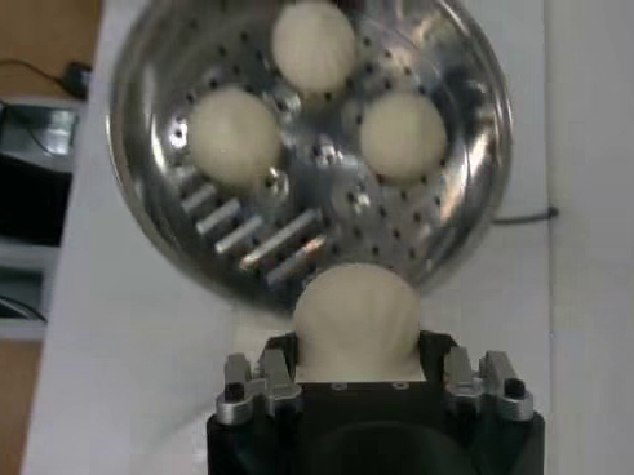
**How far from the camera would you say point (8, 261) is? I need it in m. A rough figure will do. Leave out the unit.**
0.98

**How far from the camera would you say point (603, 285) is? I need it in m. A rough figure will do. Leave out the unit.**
0.51

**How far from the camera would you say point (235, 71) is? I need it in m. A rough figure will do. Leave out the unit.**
0.39

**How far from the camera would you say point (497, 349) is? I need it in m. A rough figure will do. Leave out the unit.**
0.50

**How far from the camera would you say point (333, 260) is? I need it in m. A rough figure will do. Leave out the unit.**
0.37

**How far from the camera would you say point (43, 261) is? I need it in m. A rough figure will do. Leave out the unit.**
0.98

